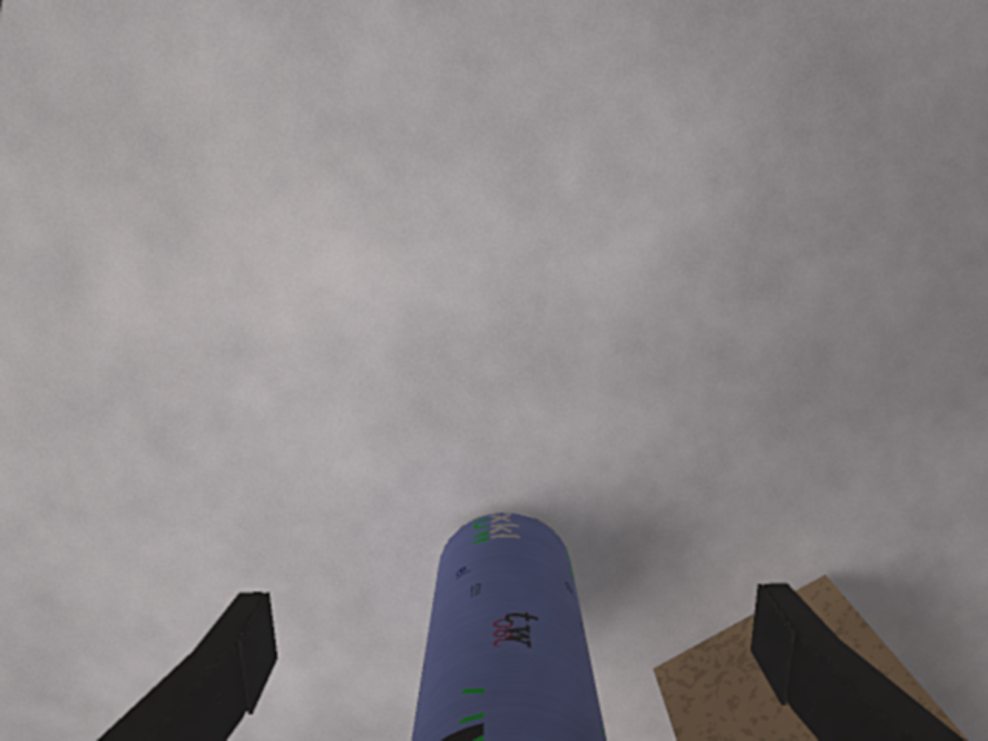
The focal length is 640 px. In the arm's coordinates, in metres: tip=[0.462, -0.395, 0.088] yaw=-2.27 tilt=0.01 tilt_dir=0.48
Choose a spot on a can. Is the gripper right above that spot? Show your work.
Can: pixel (507, 639)
Where the gripper would land: (506, 433)
Gap right in the image ≈ -0.001 m
Gap up in the image ≈ -0.030 m
Image right, in the arm's axes = (cos(yaw), sin(yaw)) = (cos(-2.27), sin(-2.27)) = (-0.644, -0.765)
Image up, in the arm's axes = (-sin(yaw), cos(yaw)) = (0.765, -0.644)
Move = gap right × image right + gap up × image up = -0.001 × (-0.644, -0.765) + (-0.030) × (0.765, -0.644) = (-0.022, 0.020) m
Goal = tip + move = (0.462, -0.395) + (-0.022, 0.020) = (0.440, -0.375) m
Distance to move = √((-0.022)² + 0.020²) = 0.030 m
Lined up (within 0.02 m)? 0.030 ≥ 0.02, so no
